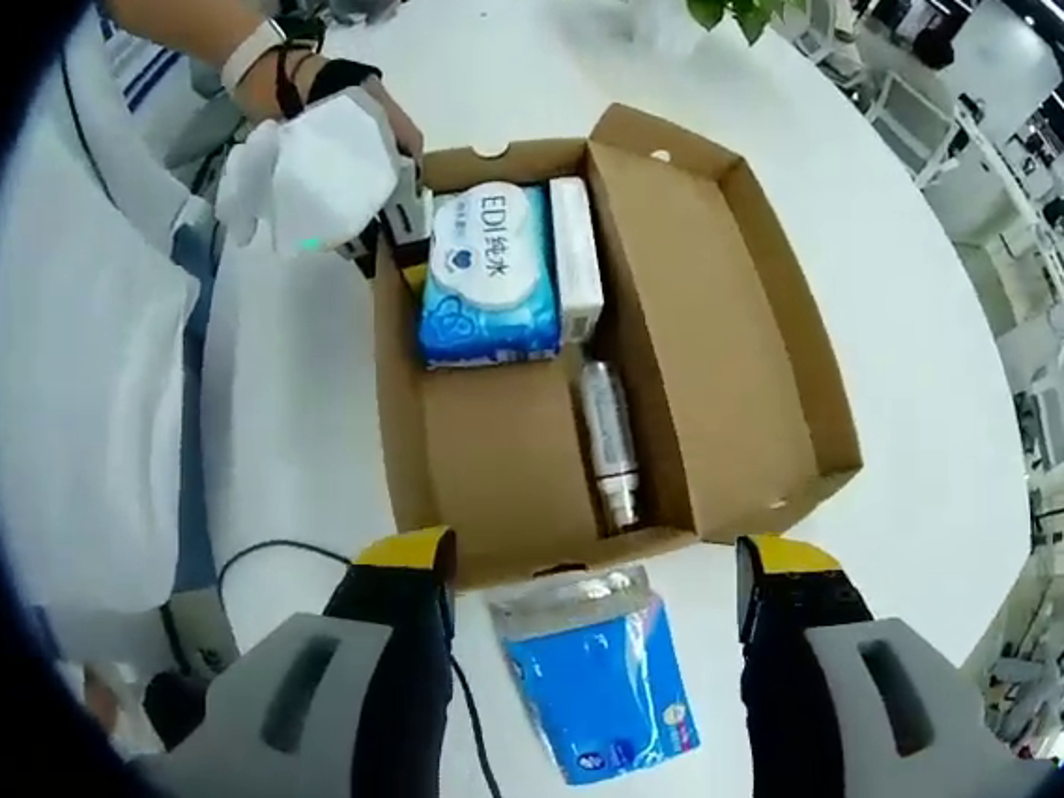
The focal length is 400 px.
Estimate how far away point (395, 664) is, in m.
0.051
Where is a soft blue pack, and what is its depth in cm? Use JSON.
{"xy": [490, 307], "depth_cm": 25.2}
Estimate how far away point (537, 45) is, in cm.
48.8
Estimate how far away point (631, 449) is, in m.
0.260
